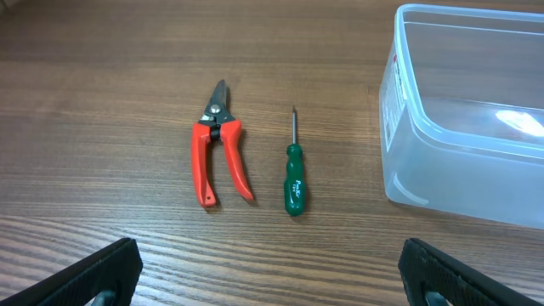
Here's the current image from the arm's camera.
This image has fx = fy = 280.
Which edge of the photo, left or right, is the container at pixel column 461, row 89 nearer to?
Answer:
right
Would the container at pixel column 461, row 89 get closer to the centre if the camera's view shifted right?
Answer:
yes
